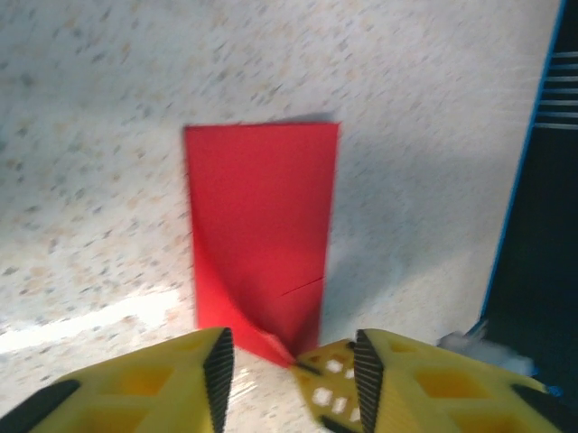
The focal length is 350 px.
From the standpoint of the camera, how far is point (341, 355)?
210mm

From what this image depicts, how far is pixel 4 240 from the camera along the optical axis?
10.7 cm

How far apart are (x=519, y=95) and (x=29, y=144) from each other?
1.805 ft

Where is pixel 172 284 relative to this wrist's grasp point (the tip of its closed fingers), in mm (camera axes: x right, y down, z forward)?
(-52, -4, 62)

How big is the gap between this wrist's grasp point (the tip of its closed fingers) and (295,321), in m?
0.14

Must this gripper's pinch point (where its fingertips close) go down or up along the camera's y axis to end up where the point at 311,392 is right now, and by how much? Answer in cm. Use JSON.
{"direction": "down", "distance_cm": 6.8}

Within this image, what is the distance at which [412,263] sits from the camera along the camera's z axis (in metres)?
0.34

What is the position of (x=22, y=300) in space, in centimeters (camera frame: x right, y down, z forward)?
(-8.8, 2.8, 11.5)

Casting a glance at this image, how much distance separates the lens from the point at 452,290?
1.524 ft

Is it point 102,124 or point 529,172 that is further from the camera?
point 529,172

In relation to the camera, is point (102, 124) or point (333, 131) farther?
point (333, 131)

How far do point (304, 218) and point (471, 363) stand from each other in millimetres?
144

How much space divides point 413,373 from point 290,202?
135 mm

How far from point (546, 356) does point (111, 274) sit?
0.75 m

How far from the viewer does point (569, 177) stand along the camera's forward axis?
1.873ft

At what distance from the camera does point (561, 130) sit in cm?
57.3

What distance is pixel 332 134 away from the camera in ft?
0.68

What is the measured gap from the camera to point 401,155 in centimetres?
27.4

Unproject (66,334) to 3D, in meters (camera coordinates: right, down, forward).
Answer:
(-0.081, 0.043, 0.127)

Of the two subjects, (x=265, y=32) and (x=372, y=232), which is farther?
(x=372, y=232)

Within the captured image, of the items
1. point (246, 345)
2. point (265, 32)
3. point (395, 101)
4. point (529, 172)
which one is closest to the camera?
point (265, 32)

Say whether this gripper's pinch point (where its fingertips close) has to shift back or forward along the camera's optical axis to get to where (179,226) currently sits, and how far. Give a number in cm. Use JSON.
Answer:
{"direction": "forward", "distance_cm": 5.7}

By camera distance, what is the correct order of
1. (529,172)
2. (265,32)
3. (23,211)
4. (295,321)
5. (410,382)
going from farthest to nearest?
(529,172), (295,321), (265,32), (23,211), (410,382)

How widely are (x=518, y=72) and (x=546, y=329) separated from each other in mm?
448

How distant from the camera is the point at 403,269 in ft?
1.08

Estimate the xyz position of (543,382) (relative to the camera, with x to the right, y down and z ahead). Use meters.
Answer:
(0.455, 0.297, 0.622)

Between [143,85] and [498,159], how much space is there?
0.48 meters
